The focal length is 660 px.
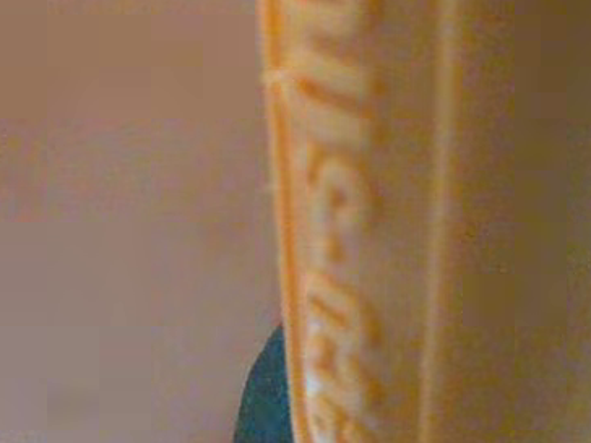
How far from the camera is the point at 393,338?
0.177 feet

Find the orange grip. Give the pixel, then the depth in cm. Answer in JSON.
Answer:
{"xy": [491, 180], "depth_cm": 4.4}

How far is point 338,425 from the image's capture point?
0.06m

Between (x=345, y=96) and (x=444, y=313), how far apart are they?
0.059ft

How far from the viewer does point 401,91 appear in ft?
0.15

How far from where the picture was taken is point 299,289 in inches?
2.43

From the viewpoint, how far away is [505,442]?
0.05m

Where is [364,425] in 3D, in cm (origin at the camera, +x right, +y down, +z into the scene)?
(0.6, 1.8, 5.9)

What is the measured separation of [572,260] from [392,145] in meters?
0.01

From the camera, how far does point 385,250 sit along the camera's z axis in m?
0.05

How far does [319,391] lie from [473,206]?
0.03 metres

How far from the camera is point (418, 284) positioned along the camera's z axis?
5.0 cm

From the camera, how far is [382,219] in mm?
50

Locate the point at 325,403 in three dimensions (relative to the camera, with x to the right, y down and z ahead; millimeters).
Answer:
(3, 17, 63)
